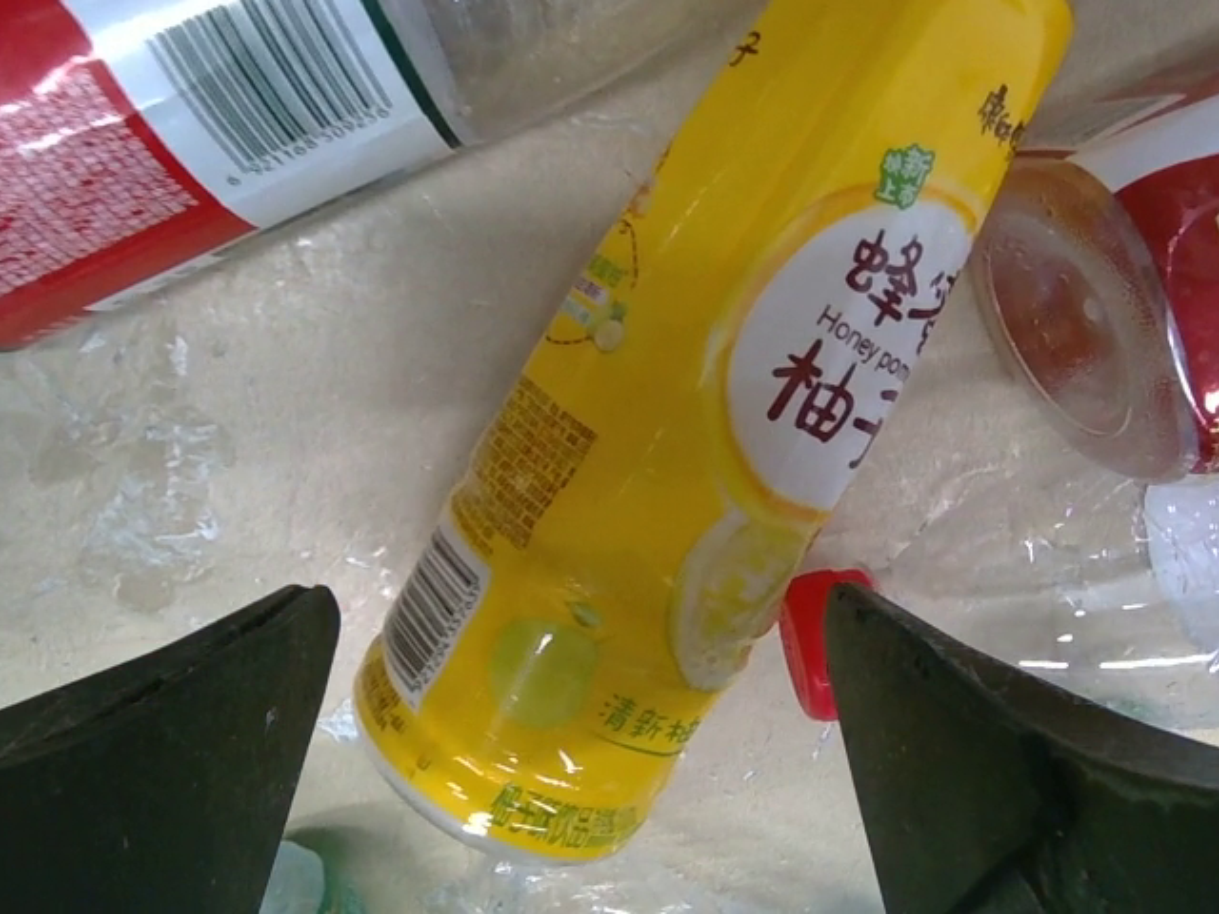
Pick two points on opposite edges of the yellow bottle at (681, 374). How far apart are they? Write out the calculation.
Actual size ≈ 5.7 cm
Edge pixels: (562, 308), (854, 471)
Apparent size = √((854 - 562)² + (471 - 308)²) = 334 px
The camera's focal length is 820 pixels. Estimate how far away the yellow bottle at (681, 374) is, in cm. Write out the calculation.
Distance from the camera = focal length × actual size / apparent size = 820 × 5.7 / 334 = 14.0 cm
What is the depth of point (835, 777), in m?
0.235
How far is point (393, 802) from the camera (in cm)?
23.1
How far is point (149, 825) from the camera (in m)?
0.090
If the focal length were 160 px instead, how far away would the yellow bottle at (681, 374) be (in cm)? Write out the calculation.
Distance from the camera = focal length × actual size / apparent size = 160 × 5.7 / 334 = 2.7 cm
